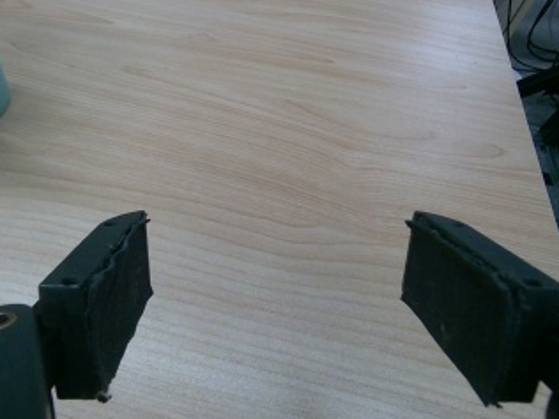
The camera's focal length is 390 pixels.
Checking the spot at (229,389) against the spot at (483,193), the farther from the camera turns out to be the spot at (483,193).
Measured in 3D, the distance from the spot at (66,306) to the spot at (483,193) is 229 mm.
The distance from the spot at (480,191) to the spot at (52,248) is 231 mm.
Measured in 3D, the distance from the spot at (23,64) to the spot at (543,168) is 1342 mm.
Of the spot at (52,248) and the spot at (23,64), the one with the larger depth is the spot at (23,64).
